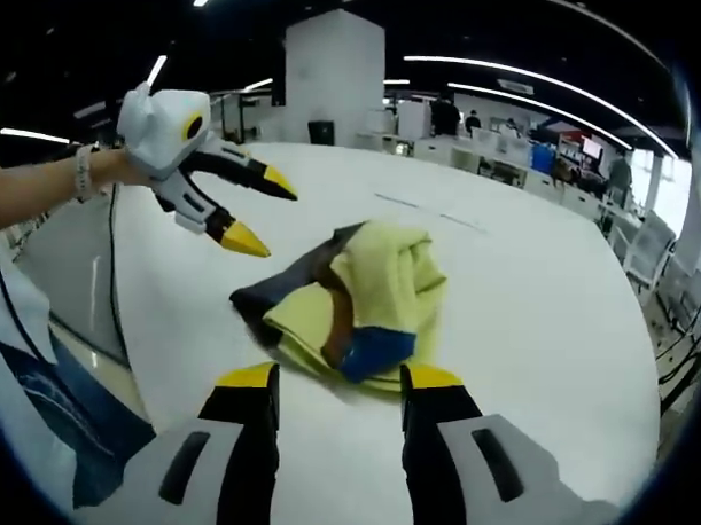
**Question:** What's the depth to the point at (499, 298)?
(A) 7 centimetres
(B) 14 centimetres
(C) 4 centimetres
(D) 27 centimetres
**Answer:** D

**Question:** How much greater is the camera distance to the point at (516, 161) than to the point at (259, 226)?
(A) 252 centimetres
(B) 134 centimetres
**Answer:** B

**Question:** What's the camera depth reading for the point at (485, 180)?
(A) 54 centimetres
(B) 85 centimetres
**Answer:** B

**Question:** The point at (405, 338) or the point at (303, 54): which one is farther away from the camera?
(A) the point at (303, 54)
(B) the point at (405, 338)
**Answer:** A

